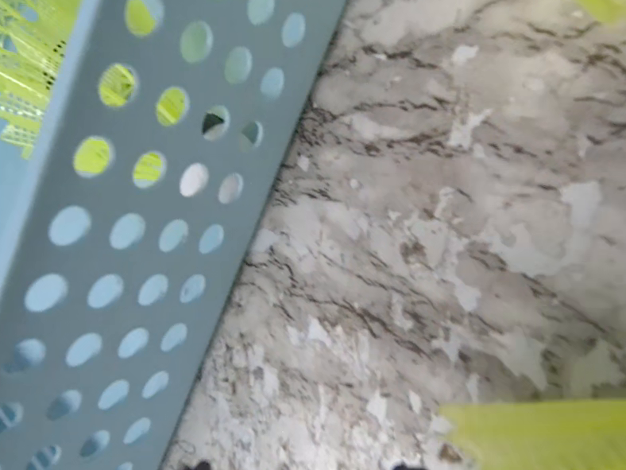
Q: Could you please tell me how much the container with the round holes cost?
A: Can't tell from the photo
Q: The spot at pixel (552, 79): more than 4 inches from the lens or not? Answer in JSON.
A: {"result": true}
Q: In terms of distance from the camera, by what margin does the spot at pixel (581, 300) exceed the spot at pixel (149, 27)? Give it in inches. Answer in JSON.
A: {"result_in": 0.9}
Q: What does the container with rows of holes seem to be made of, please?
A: Plastic
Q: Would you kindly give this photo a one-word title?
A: Basket
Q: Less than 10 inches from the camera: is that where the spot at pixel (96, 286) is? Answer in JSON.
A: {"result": true}
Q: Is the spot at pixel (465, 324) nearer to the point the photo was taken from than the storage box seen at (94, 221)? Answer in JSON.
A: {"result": false}
